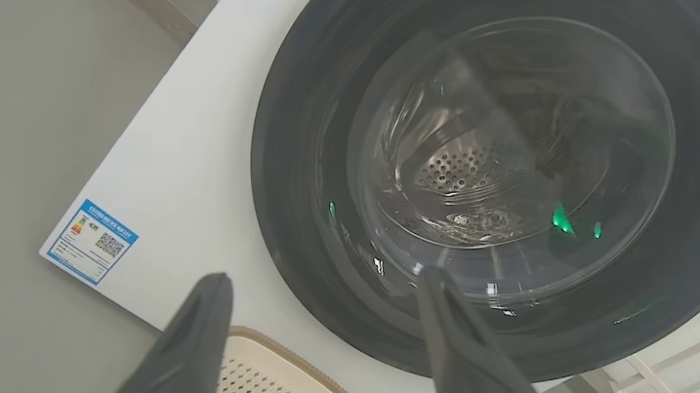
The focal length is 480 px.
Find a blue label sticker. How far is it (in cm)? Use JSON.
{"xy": [93, 240], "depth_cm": 53.5}
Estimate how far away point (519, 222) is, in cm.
53.9
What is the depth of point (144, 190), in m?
0.494
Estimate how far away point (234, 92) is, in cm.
43.2
